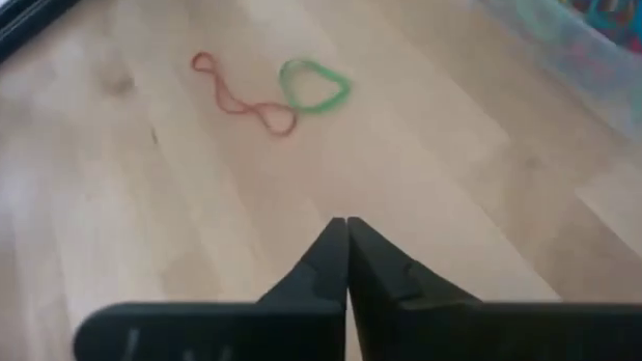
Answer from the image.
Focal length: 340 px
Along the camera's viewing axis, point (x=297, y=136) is 280 mm out.
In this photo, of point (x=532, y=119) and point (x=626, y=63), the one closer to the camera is point (x=626, y=63).
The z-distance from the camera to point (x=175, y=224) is 288 mm.
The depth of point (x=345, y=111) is 274 mm.
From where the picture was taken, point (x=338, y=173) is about 258 mm away.
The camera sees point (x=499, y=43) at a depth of 253 mm.
